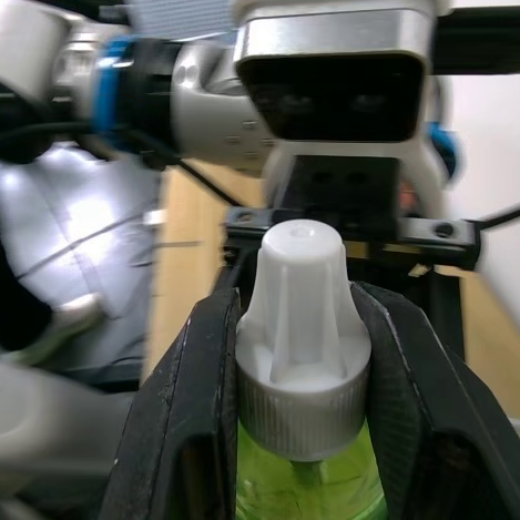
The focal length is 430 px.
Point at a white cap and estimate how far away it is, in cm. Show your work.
Location: (304, 347)
Endpoints: (303, 220), (303, 460)
Size in pixels = 460 - 220 = 240 px
Real size ≈ 4.6 cm
Depth = focal length × real size / size in pixels = 430 × 4.6 / 240 = 8.2 cm
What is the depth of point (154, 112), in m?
0.205
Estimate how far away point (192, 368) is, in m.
0.069
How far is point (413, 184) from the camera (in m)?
0.136
